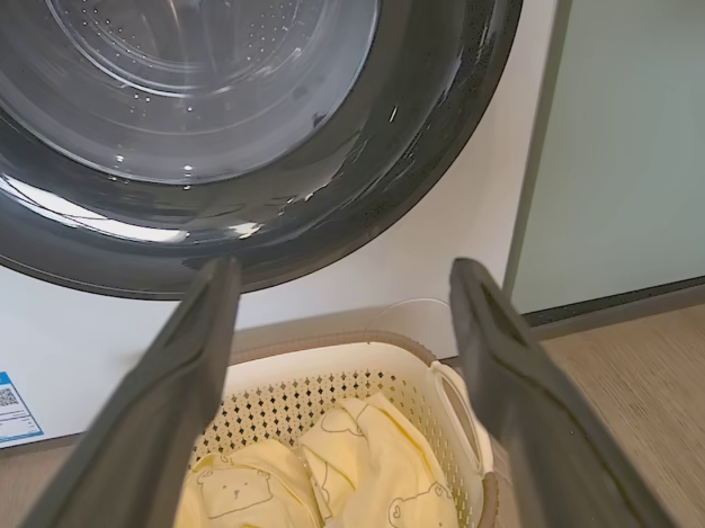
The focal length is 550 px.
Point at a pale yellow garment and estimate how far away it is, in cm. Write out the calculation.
Position in the image: (382, 494)
Endpoints: (320, 511), (436, 459)
Size in the image = √((436 − 320)² + (511 − 459)²) = 127 px
True size ≈ 11.5 cm
Depth = focal length × true size ÷ size in the image = 550 × 11.5 ÷ 127 = 49.8 cm
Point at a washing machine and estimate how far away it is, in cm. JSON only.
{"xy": [127, 42], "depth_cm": 40.5}
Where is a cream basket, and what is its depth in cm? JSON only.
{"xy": [287, 379], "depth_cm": 55.0}
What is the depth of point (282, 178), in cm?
45.0
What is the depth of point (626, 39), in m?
0.48
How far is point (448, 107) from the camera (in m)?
0.42
